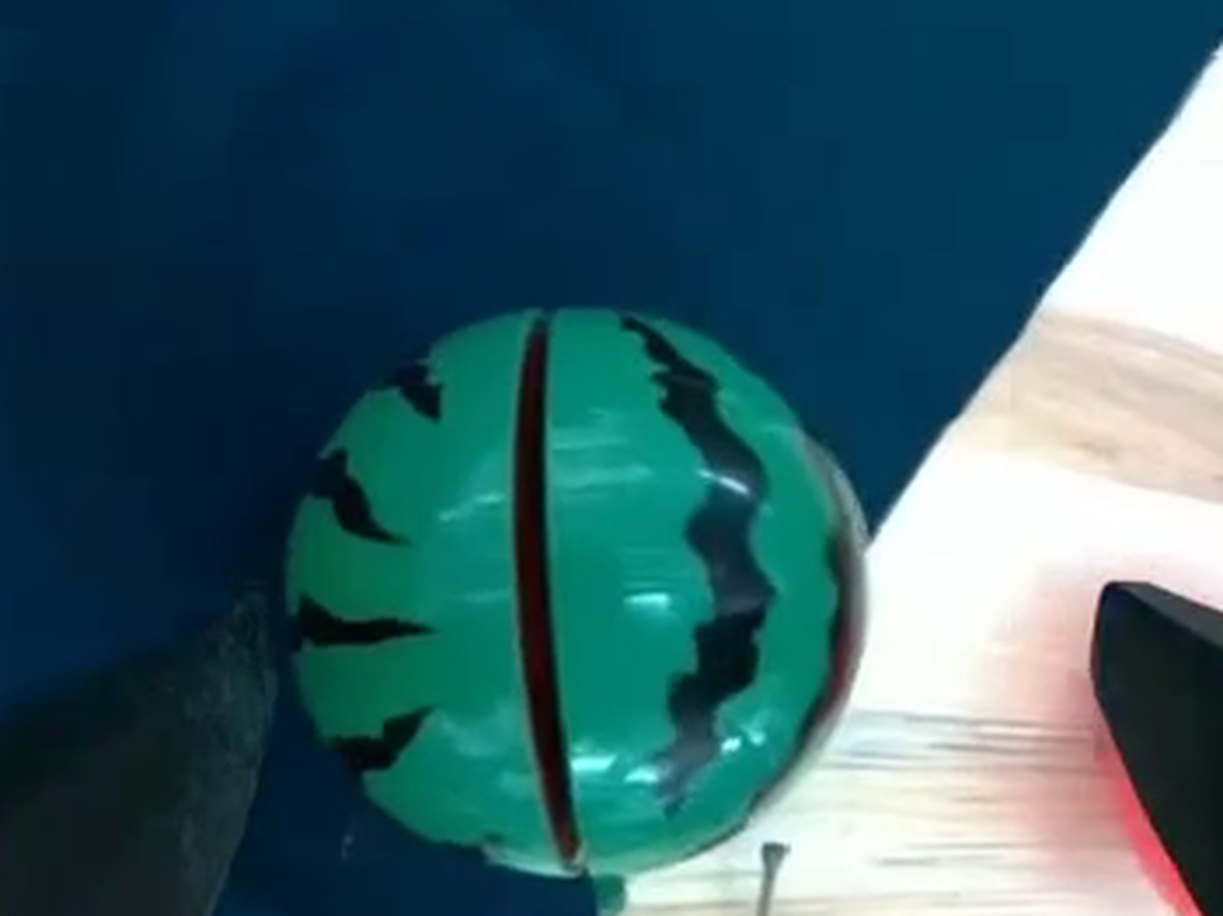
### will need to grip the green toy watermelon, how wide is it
5.6 centimeters, roughly.

